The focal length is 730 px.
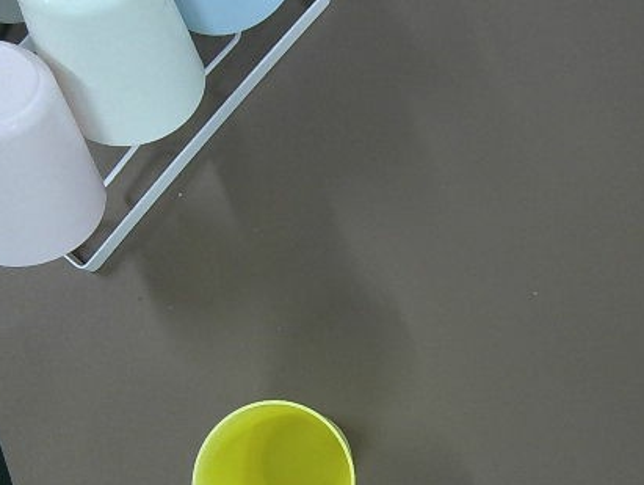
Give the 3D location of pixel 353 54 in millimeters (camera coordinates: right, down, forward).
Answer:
(20, -116, 453)

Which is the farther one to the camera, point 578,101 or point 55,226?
point 578,101

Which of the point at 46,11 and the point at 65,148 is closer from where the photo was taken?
the point at 46,11

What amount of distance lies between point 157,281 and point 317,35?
18.0cm

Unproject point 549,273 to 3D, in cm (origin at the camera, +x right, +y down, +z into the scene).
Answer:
(13.1, 1.8, 41.3)

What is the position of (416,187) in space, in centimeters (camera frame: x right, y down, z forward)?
(5.6, -3.3, 43.3)

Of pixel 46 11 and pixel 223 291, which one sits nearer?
pixel 46 11

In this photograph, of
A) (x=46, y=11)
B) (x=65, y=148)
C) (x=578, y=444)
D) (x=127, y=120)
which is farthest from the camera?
(x=578, y=444)

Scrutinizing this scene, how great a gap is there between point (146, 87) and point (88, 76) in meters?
0.03

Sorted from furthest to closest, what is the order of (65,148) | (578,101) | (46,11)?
(578,101), (65,148), (46,11)

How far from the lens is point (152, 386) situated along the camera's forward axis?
436 mm

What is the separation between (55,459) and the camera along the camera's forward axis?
17.19 inches

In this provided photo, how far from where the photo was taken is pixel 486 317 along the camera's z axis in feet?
1.36

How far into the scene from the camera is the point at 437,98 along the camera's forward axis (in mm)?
441

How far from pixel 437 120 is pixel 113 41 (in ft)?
0.65

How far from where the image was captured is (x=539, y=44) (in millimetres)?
437

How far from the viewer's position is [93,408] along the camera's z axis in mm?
439

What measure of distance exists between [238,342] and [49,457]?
0.13 metres

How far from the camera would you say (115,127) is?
0.36m

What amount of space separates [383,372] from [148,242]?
163 mm

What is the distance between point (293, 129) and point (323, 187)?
41mm

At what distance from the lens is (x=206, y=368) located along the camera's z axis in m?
0.43

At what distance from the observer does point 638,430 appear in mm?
392
